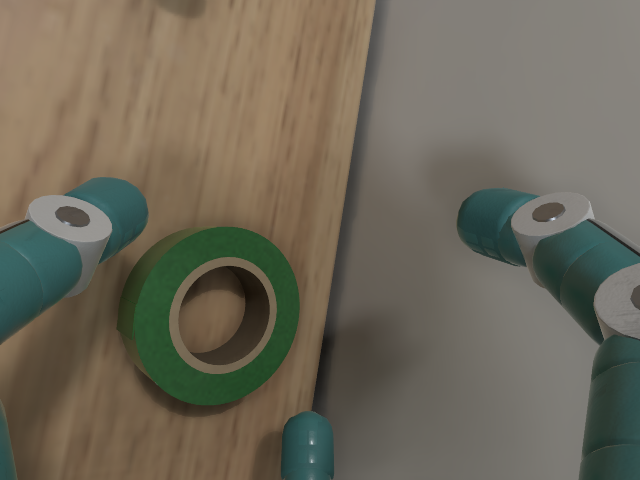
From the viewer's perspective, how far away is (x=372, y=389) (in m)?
0.186

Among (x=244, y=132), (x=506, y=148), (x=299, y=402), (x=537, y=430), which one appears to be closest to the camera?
(x=537, y=430)

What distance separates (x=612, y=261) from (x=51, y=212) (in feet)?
0.352

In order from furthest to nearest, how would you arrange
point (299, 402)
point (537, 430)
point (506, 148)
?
point (299, 402)
point (506, 148)
point (537, 430)

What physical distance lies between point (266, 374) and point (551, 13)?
16.3 centimetres

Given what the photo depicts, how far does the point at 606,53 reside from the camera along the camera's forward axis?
5.41 inches

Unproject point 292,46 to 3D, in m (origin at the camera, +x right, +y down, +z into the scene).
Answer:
(-0.012, -0.083, 0.193)

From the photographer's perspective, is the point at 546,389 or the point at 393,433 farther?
the point at 393,433

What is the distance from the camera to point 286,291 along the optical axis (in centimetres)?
17.1

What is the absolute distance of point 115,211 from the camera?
10.4cm

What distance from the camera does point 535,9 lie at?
15.9 centimetres

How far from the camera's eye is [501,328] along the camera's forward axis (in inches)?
5.81

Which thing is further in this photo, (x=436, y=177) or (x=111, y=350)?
(x=436, y=177)

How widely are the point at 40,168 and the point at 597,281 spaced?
0.150m

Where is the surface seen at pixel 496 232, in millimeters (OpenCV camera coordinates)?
(42, -2, 107)

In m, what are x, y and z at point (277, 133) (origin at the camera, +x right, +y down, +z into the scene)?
(-0.018, -0.045, 0.189)

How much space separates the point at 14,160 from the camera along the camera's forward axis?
133mm

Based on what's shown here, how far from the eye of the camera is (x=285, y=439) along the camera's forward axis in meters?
0.152

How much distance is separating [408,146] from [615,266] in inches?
5.07

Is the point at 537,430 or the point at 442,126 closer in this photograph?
the point at 537,430

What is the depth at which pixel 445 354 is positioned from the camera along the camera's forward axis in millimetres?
162

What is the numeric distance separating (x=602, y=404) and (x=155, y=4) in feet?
0.565

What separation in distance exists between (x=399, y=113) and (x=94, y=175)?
13.0 centimetres
